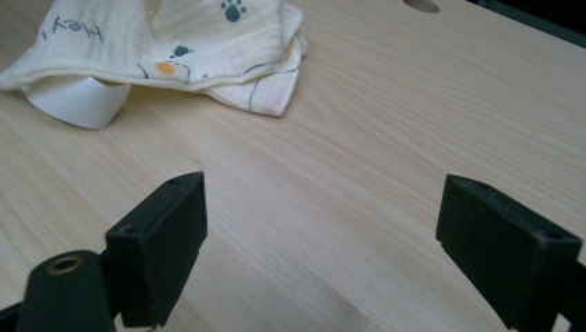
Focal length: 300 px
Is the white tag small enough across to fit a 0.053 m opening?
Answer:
Yes
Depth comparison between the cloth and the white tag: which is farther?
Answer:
The cloth
